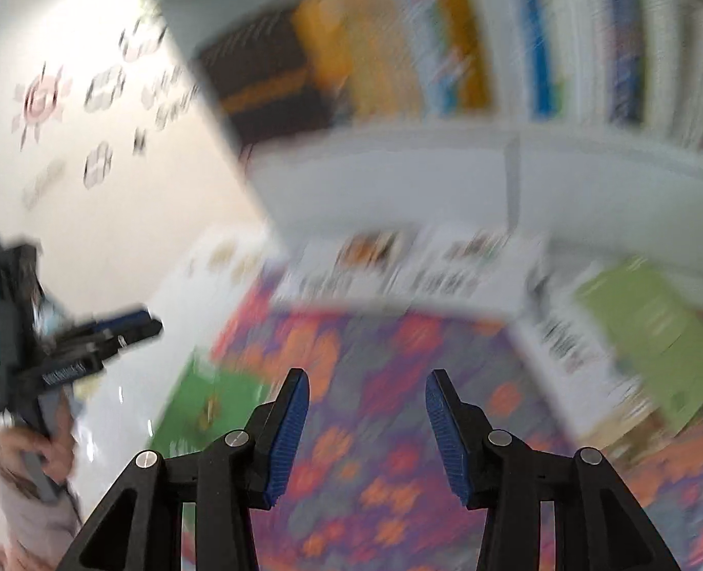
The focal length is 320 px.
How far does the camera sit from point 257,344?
45.3 cm

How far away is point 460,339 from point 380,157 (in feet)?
0.921

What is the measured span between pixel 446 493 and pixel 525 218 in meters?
0.377

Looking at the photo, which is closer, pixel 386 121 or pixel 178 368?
pixel 386 121

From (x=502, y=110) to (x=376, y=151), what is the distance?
0.191 meters

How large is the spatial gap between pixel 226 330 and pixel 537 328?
461 mm

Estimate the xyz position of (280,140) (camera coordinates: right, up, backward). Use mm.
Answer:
(-126, 253, -502)

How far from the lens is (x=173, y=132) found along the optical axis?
1395 mm

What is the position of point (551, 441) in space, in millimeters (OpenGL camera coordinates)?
(198, -154, -240)

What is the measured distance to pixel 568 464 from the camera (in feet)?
0.200

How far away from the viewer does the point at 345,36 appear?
1.122 feet

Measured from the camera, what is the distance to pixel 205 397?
14.53 inches

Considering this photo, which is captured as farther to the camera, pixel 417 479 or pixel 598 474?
pixel 417 479

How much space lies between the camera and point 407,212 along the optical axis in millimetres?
502

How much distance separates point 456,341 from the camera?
0.355m

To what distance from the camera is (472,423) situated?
3.20 inches

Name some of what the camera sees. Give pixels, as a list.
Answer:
- light-green book (654, 338)

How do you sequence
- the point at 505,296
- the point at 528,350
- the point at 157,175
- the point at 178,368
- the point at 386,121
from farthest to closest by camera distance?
the point at 157,175 → the point at 178,368 → the point at 386,121 → the point at 505,296 → the point at 528,350
